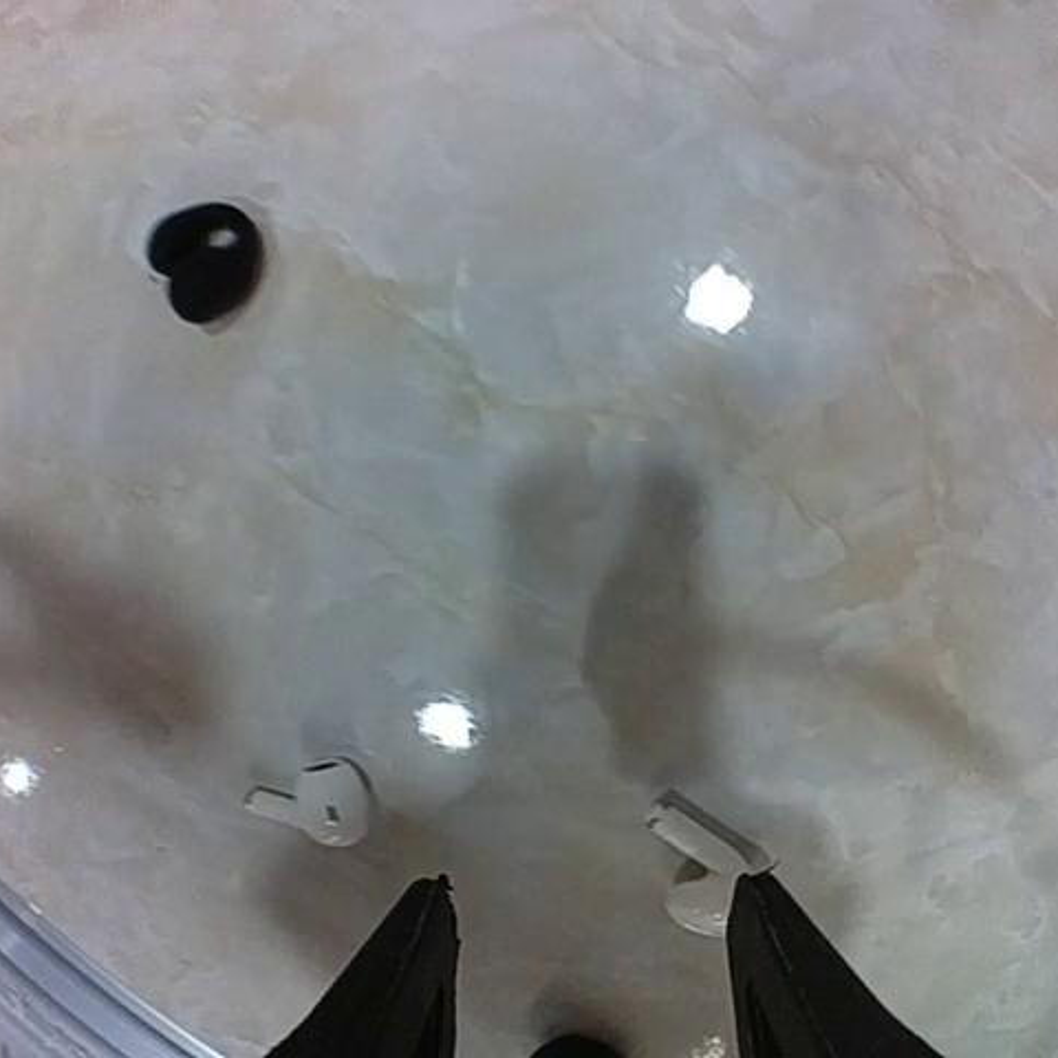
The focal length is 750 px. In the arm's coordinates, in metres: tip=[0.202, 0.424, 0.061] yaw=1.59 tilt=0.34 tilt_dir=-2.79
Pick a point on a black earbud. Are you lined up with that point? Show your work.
Black earbud: pixel (206, 247)
Spot straight below the gripper: (618, 767)
Gap right in the image ≈ -0.078 m
Gap up in the image ≈ 0.105 m
Image right, in the arm's axes = (cos(yaw), sin(yaw)) = (cos(1.59), sin(1.59)) = (-0.019, 1.000)
Image up, in the arm's axes = (-sin(yaw), cos(yaw)) = (-1.000, -0.019)
Move = gap right × image right + gap up × image up = -0.078 × (-0.019, 1.000) + 0.105 × (-1.000, -0.019) = (-0.104, -0.080) m
New position = tip + move = (0.202, 0.424) + (-0.104, -0.080) = (0.098, 0.344) m
Length of the move = √((-0.104)² + (-0.080)²) = 0.131 m
Lined up (within 0.02 m)? 0.131 ≥ 0.02, so no
